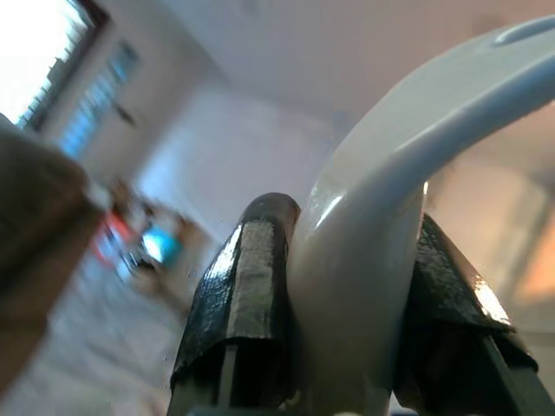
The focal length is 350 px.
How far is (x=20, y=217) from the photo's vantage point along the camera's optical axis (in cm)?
80.4

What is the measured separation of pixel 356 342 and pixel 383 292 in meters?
0.010

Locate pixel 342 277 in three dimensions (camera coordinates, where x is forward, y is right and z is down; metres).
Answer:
(0.056, 0.010, 0.011)

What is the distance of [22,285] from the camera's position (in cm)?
82.7

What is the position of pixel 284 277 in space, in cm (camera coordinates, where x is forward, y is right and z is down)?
(6.0, 0.1, 1.2)

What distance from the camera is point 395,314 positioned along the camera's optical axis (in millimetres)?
57

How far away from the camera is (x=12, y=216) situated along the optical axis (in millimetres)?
798

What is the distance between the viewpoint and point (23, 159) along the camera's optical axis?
2.742 ft

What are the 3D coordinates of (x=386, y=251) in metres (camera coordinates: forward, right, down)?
(0.054, 0.017, 0.007)

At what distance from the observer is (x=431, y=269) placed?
0.060 m

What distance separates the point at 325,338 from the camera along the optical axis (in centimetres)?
6.0

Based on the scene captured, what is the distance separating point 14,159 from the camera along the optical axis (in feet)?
2.734

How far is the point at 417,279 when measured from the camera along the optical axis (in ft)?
0.195

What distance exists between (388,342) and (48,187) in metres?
0.962

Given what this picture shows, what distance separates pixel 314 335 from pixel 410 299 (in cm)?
1.7
